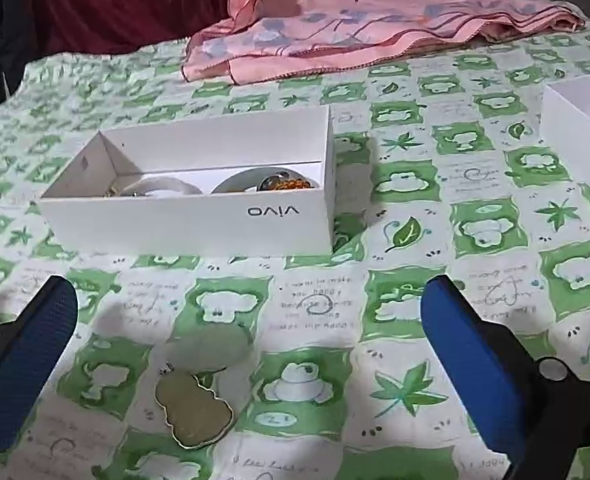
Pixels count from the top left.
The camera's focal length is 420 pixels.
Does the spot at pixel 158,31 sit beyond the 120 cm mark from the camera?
no
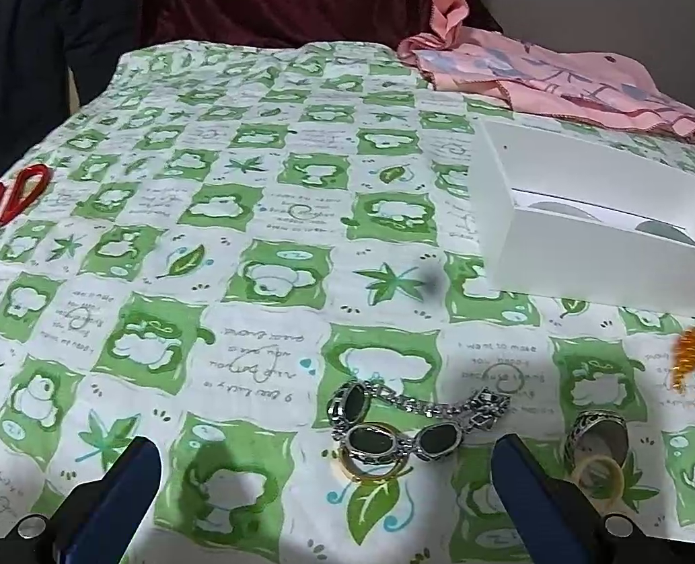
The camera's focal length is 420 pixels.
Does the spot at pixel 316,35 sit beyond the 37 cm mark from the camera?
yes
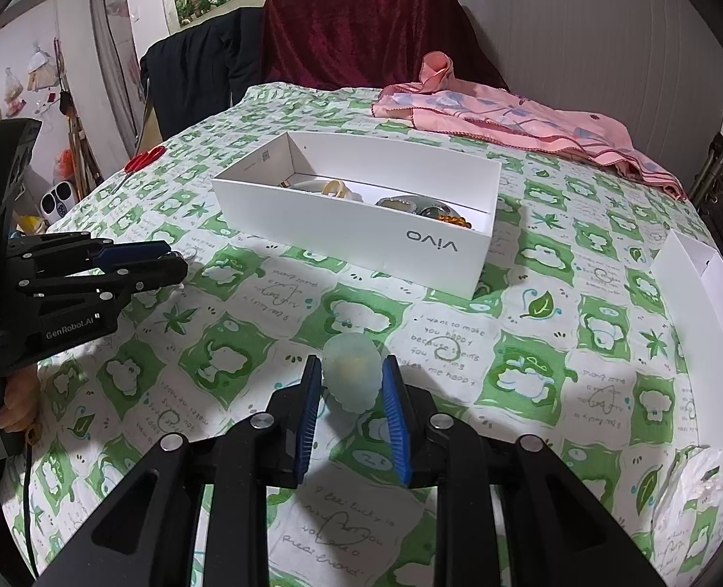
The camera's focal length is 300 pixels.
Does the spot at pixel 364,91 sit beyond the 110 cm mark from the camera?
no
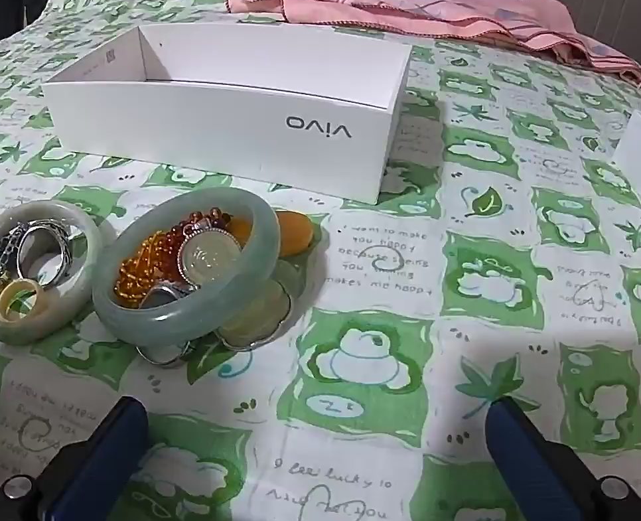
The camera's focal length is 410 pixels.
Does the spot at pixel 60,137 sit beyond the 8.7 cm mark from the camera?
yes
